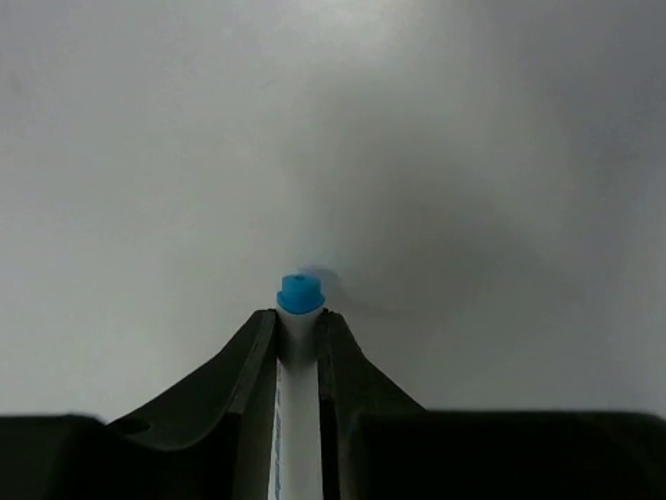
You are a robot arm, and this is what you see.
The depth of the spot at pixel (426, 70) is 12cm.
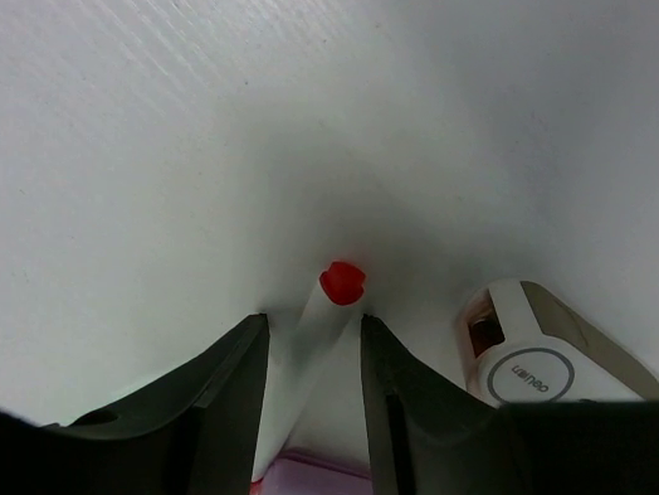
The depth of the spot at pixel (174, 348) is 16cm.
